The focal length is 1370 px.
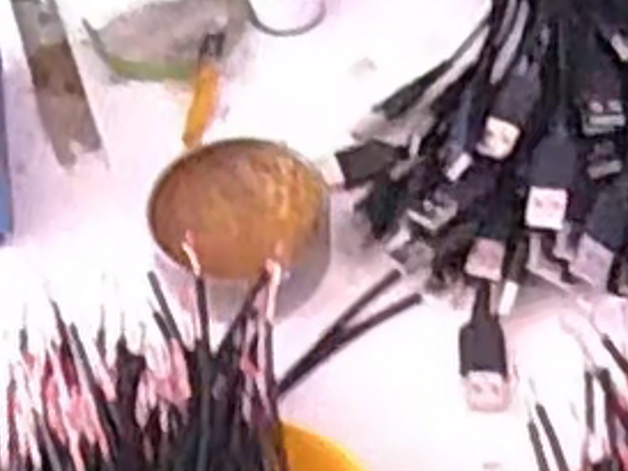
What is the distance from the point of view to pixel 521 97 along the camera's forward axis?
51.0 centimetres

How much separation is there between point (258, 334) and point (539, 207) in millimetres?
105

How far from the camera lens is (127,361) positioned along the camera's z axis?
41.8 centimetres

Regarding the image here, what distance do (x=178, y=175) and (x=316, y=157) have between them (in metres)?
0.059

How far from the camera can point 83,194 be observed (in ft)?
1.688

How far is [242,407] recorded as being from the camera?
42.1 cm

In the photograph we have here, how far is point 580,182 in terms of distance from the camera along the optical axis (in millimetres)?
473

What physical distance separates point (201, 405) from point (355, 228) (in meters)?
0.110

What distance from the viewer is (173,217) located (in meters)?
0.484

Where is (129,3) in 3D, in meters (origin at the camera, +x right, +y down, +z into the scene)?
(-0.075, -0.095, 0.563)

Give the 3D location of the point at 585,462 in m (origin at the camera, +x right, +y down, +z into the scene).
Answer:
(0.081, 0.068, 0.409)

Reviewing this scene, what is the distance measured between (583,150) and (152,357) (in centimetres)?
16.8

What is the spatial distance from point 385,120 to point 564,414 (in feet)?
0.520

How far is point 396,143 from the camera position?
1.689 feet

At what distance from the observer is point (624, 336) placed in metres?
0.421

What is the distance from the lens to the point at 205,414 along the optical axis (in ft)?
1.348

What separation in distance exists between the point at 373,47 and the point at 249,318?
0.164m

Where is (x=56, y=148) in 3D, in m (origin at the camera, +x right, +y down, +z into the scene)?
(-0.100, -0.034, 0.529)
